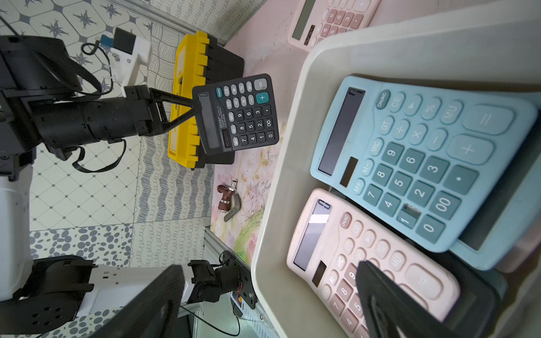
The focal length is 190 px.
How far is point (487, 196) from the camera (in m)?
0.135
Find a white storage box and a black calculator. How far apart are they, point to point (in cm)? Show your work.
White storage box: at (474, 48), depth ≈ 11.7 cm
Black calculator: at (237, 121), depth ≈ 35.1 cm
Difference in the image plane ≈ 18.4 cm
Depth difference = 35.1 - 11.7 = 23.4 cm
Straight-line distance = sqrt(difference in the image plane^2 + depth difference^2) = sqrt(18.4^2 + 23.4^2) = 29.8 cm
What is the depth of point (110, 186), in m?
0.614
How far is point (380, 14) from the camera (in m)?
0.288
